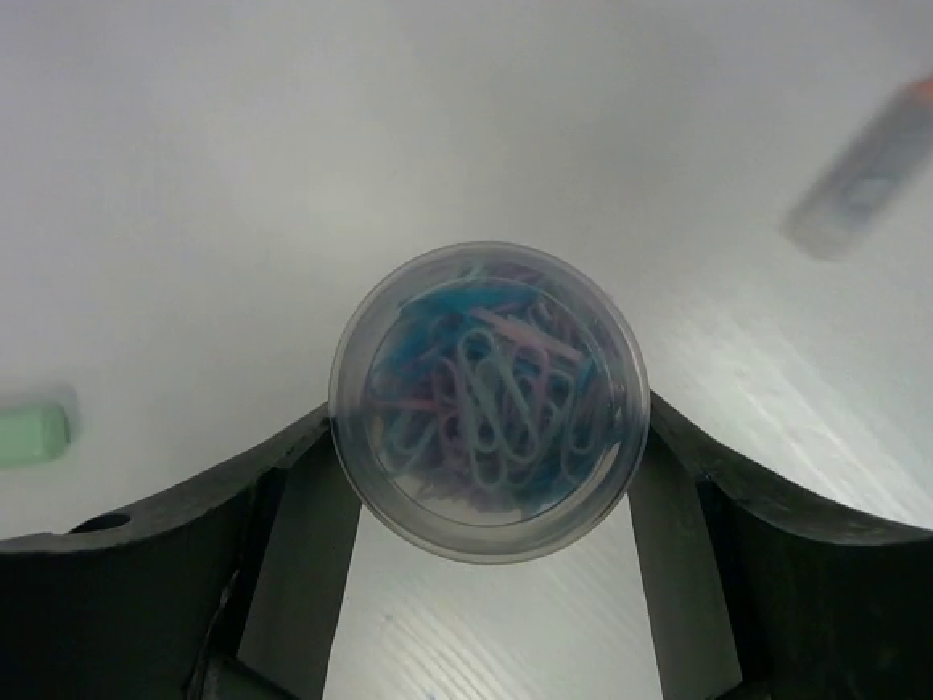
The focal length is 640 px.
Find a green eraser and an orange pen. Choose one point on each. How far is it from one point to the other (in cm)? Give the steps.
Green eraser: at (34, 430), depth ≈ 24.7 cm
Orange pen: at (859, 185), depth ≈ 25.2 cm
Gap across the image ≈ 34.1 cm
Depth gap = 25.2 − 24.7 = 0.5 cm
Total distance = √(gap across the image² + depth gap²) = √(34.1² + 0.5²) = 34.1 cm
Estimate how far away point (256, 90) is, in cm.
26.8
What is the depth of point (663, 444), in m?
0.109
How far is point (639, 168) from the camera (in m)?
0.262
